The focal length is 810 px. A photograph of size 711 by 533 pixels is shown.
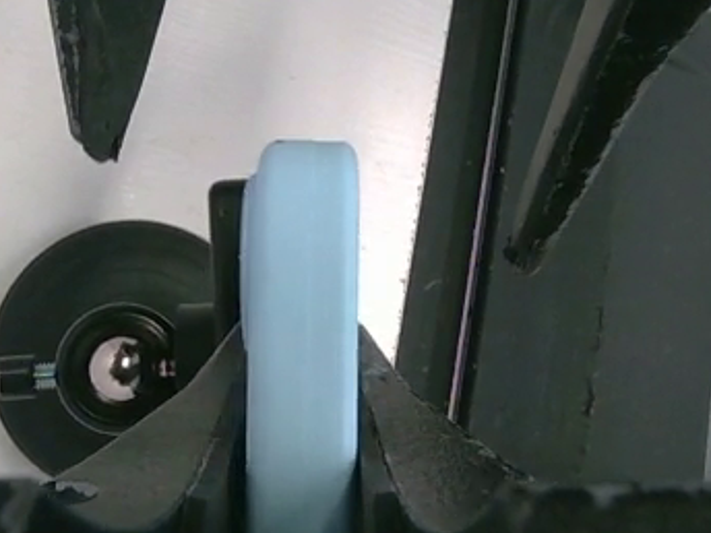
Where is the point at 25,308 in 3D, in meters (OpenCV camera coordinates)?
(-0.130, 0.017, 0.312)

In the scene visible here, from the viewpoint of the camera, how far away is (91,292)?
322 mm

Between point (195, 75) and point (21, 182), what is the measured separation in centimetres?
8.9

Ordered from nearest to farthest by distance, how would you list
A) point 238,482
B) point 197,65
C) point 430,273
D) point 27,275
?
point 238,482, point 27,275, point 197,65, point 430,273

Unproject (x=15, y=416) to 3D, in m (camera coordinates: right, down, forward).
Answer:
(-0.130, 0.057, 0.302)

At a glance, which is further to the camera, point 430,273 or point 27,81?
point 430,273

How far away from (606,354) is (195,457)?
0.346 meters

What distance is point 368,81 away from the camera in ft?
1.261

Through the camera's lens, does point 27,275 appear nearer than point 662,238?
Yes

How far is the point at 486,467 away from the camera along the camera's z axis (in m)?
0.083

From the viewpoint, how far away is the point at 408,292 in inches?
14.89

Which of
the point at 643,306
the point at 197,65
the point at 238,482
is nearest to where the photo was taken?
the point at 238,482

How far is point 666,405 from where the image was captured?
40.8 cm

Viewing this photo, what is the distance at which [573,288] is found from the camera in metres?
0.400

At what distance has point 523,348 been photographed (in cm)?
39.0

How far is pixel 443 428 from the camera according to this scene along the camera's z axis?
0.314 feet

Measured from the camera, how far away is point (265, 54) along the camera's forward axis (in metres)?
0.370

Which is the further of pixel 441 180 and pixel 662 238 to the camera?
pixel 662 238

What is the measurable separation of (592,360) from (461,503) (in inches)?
13.55

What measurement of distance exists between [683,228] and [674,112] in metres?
0.061

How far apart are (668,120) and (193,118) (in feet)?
0.810

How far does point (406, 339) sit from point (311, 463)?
0.289m

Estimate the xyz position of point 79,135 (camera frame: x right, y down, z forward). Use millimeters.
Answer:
(-49, -23, 142)
